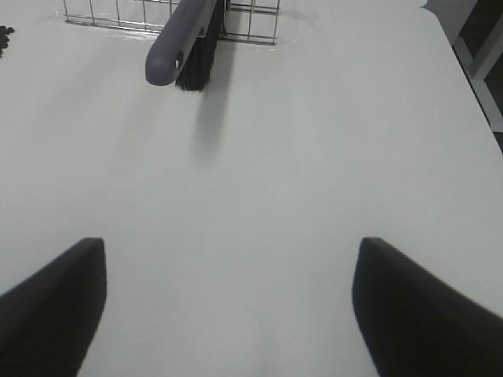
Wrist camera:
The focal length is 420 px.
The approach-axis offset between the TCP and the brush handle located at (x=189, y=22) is 32.3 centimeters.
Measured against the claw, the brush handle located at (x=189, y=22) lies left.
